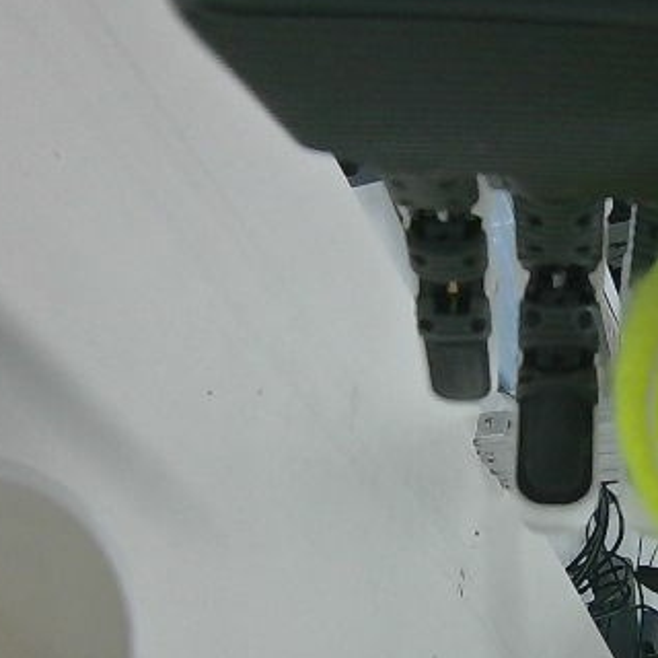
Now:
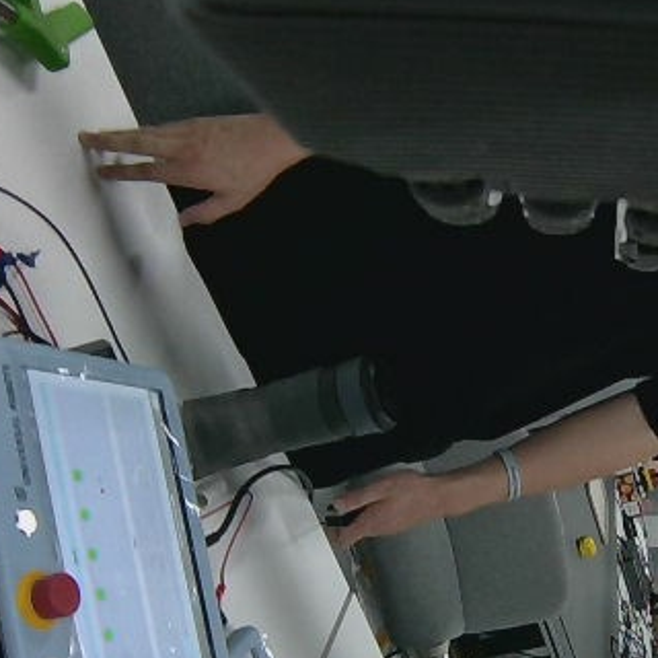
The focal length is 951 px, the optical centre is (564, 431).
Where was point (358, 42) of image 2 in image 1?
on the gripper
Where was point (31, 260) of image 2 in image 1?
out of view
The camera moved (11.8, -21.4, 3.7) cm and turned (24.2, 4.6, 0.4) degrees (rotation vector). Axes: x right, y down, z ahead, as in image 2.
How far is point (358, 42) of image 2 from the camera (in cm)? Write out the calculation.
Same point in image 1: it moves with the camera, so can't triangulate
Estimated depth ≈ 8.3 cm
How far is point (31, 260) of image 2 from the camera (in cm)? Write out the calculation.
Same point in image 1: out of view, so can't triangulate
Estimated depth ≈ 74.3 cm
